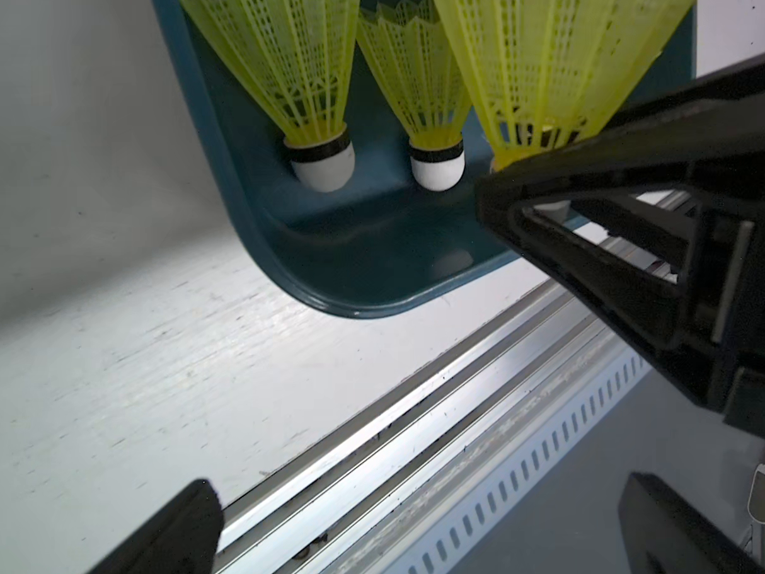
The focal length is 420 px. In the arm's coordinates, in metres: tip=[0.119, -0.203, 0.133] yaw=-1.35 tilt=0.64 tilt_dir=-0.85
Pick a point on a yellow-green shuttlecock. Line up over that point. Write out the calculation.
Yellow-green shuttlecock: pixel (562, 21)
Where the gripper would land: (284, 331)
Gap right in the image ≈ 0.044 m
Gap up in the image ≈ 0.102 m
Image right, in the arm's axes = (cos(yaw), sin(yaw)) = (cos(-1.35), sin(-1.35)) = (0.219, -0.976)
Image up, in the arm's axes = (-sin(yaw), cos(yaw)) = (0.976, 0.219)
Move = gap right × image right + gap up × image up = 0.044 × (0.219, -0.976) + 0.102 × (0.976, 0.219) = (0.109, -0.021) m
Goal = tip + move = (0.119, -0.203) + (0.109, -0.021) = (0.228, -0.224) m
Distance to move = √(0.109² + (-0.021)²) = 0.111 m
Lined up before moving (within 0.02 m)? 0.111 ≥ 0.02, so no
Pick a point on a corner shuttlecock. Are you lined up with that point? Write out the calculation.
Corner shuttlecock: pixel (276, 24)
Where the gripper would land: (284, 331)
Gap right in the image ≈ -0.008 m
Gap up in the image ≈ 0.109 m
Image right, in the arm's axes = (cos(yaw), sin(yaw)) = (cos(-1.35), sin(-1.35)) = (0.219, -0.976)
Image up, in the arm's axes = (-sin(yaw), cos(yaw)) = (0.976, 0.219)
Move = gap right × image right + gap up × image up = -0.008 × (0.219, -0.976) + 0.109 × (0.976, 0.219) = (0.105, 0.032) m
Goal = tip + move = (0.119, -0.203) + (0.105, 0.032) = (0.224, -0.171) m
Distance to move = √(0.105² + 0.032²) = 0.110 m
Lined up (within 0.02 m)? 0.110 ≥ 0.02, so no
